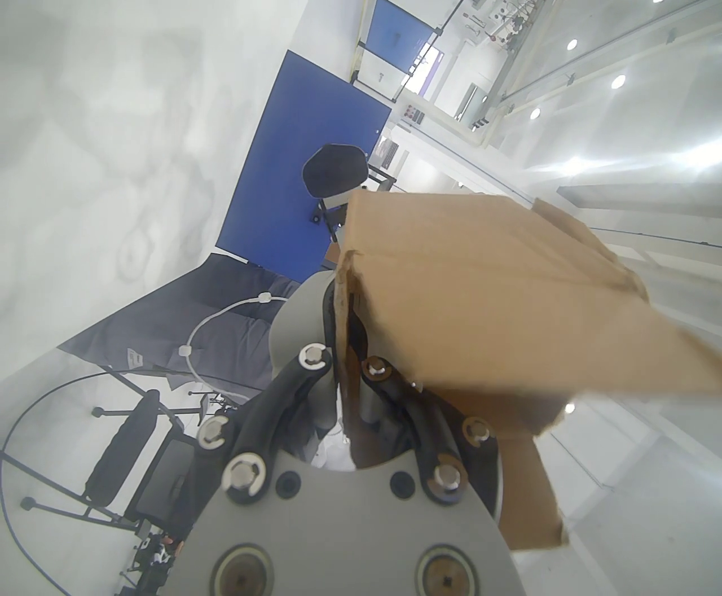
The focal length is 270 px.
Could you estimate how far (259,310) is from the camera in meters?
0.788

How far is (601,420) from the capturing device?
4.107 m

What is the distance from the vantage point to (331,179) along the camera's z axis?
0.798ft

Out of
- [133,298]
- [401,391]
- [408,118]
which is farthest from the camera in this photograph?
[408,118]

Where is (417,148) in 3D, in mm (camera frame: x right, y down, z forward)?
(1396, -3136, 5614)

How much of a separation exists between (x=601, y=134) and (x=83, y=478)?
24.624 feet

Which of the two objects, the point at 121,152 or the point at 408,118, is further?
the point at 408,118

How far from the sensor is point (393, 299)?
107 mm

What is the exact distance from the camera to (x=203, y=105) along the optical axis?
0.254 meters

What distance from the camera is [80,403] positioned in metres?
1.344

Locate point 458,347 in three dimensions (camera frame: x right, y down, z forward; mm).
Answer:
(38, 18, 95)

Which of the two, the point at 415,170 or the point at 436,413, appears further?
the point at 415,170

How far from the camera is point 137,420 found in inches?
44.78

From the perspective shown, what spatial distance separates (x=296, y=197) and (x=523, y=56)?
712.4cm

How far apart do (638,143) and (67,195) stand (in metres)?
6.276

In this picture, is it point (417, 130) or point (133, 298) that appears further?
point (417, 130)

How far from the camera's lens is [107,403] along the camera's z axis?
1556 mm

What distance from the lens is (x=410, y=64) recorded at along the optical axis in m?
4.325

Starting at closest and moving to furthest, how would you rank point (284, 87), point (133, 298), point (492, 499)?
point (492, 499) < point (133, 298) < point (284, 87)

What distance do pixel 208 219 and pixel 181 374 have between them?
1.584 feet

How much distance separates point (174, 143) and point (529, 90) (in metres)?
7.011

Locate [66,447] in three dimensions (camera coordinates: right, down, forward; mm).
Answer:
(-1508, 796, 1300)

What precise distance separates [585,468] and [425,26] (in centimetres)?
737.0
